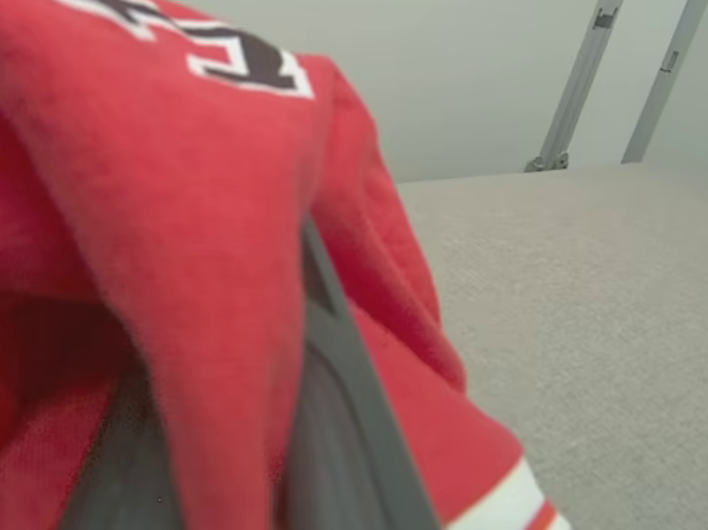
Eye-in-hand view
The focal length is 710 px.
Please give distance of the spot at pixel x=441, y=65 from the spot at pixel x=548, y=300.
[A] 352 mm [B] 643 mm
[B] 643 mm
Which is farther away in this picture, the spot at pixel x=465, y=3 or the spot at pixel x=579, y=129?
[A] the spot at pixel x=579, y=129 [B] the spot at pixel x=465, y=3
[A] the spot at pixel x=579, y=129
How much further from the lens than the spot at pixel x=702, y=513 is the spot at pixel x=601, y=300?
[A] 84 mm [B] 148 mm
[B] 148 mm
Between the spot at pixel x=600, y=45 and the spot at pixel x=441, y=65, which is nearer the lens?
[A] the spot at pixel x=441, y=65 [B] the spot at pixel x=600, y=45
[A] the spot at pixel x=441, y=65
Depth estimate for the spot at pixel x=548, y=300, please.
[A] 492 mm [B] 287 mm
[A] 492 mm
